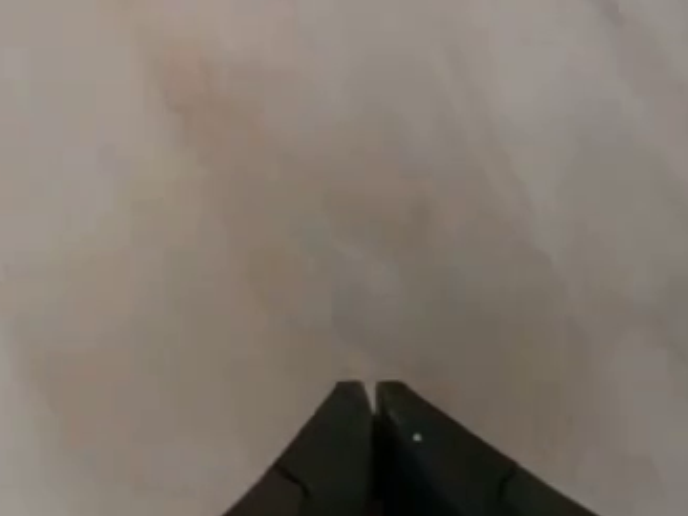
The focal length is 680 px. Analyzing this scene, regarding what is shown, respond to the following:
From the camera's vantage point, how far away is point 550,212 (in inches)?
4.44

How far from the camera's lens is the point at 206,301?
0.119 meters

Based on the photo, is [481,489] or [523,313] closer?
[481,489]

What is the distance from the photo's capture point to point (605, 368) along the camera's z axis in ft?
0.374

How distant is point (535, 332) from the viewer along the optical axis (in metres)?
0.115

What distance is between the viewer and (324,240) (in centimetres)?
11.6

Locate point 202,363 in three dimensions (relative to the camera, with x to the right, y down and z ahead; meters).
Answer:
(-0.026, 0.019, 0.120)

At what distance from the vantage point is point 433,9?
0.112 metres

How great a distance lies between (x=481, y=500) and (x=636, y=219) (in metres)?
0.064

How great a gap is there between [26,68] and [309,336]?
6.9 cm

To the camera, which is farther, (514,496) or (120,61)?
(120,61)

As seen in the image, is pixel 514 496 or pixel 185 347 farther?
pixel 185 347

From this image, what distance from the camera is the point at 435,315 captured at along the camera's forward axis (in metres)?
0.116

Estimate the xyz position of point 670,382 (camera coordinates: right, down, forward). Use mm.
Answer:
(53, 21, 113)

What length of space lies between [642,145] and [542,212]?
0.060 feet

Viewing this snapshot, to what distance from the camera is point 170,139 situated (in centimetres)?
11.7

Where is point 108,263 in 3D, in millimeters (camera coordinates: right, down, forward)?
(-43, 1, 120)

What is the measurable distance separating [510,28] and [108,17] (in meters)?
0.067

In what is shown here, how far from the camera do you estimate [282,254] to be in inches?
4.60

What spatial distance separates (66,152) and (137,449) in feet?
0.184

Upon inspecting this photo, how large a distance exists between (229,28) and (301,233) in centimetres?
3.7
